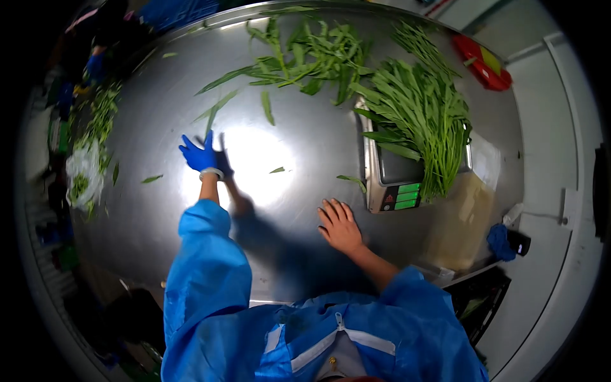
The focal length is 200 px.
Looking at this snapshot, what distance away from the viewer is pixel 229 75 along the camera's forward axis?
0.497 metres

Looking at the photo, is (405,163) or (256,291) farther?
(256,291)

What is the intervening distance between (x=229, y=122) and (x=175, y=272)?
44.3 cm

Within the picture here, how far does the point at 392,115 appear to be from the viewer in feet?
1.265

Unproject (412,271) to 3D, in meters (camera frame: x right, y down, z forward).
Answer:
(0.237, 0.183, 0.380)

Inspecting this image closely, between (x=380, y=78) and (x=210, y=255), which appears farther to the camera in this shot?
(x=380, y=78)

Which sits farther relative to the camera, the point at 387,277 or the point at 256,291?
the point at 256,291

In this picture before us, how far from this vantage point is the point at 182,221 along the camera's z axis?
36.5 centimetres

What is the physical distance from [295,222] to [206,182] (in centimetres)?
27.4

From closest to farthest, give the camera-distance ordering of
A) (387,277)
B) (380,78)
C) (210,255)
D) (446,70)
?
(210,255) → (380,78) → (387,277) → (446,70)

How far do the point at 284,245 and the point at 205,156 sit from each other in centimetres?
34.5

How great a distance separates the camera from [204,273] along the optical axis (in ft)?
0.958

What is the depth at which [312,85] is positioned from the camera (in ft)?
1.678

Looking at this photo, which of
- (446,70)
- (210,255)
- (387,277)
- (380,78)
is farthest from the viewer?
(446,70)

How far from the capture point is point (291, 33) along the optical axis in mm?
476

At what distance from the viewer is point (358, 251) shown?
504mm

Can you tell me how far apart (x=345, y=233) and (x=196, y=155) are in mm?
474

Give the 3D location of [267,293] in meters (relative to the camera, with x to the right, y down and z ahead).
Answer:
(-0.141, 0.343, 0.591)

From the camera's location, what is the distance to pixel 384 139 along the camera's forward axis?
0.418 m

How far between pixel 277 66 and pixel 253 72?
0.244ft

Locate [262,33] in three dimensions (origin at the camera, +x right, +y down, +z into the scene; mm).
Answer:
(-153, -513, 463)

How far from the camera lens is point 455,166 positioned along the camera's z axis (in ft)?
1.270

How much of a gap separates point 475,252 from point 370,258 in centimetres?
55.6
